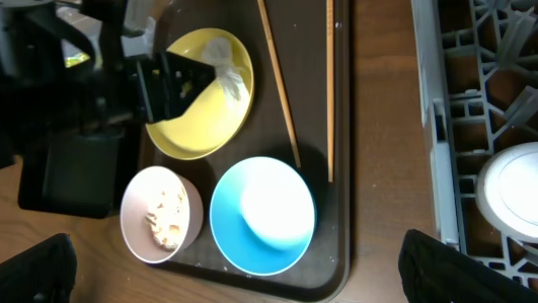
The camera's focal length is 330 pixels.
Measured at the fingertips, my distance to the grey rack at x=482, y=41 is 32.2 cm.
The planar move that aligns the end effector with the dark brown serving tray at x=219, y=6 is 2.0 cm left and 5.0 cm up.
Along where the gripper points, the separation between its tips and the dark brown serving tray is 43.7 cm.
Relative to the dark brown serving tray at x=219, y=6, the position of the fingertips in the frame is lower.
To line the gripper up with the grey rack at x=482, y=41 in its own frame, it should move 22.3 cm right and 3.1 cm up.
